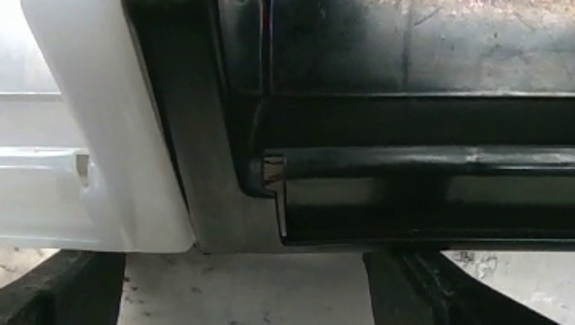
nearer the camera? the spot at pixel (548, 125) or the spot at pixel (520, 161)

spot at pixel (520, 161)

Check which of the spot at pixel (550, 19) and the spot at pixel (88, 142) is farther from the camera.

spot at pixel (550, 19)

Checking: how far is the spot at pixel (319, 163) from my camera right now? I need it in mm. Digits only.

96

